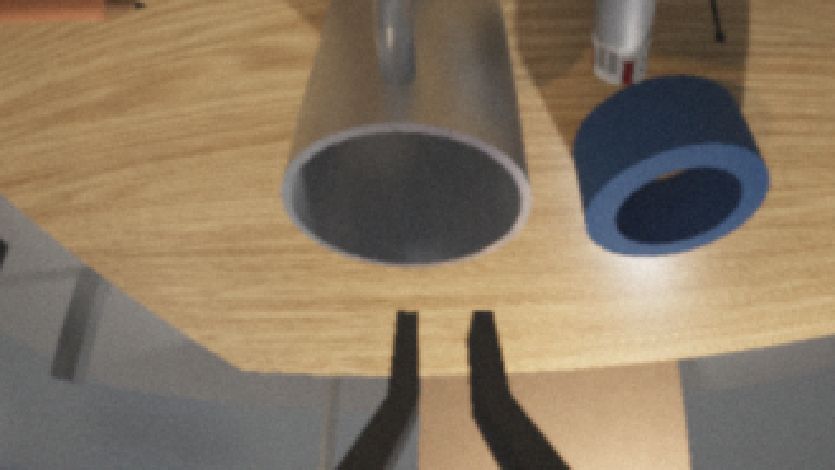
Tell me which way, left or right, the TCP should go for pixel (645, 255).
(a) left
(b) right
b
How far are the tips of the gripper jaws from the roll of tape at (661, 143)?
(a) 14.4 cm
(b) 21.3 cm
a
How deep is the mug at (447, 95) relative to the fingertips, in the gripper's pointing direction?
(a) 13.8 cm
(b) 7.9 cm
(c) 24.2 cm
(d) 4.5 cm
d
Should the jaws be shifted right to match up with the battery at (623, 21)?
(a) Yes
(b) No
a
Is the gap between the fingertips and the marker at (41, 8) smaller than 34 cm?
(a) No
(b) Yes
b
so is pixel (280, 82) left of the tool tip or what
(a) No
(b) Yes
b
